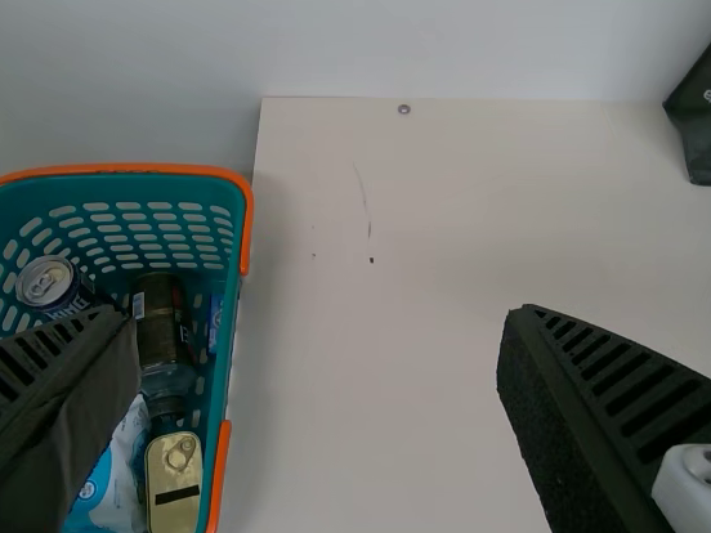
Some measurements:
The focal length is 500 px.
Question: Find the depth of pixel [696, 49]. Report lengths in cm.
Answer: 55.4

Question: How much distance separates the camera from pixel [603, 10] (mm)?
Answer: 515

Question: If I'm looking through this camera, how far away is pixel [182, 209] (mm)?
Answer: 540

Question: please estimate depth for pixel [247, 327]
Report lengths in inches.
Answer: 18.4

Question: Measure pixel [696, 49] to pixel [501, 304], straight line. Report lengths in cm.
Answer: 36.8

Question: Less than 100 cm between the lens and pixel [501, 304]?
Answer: Yes

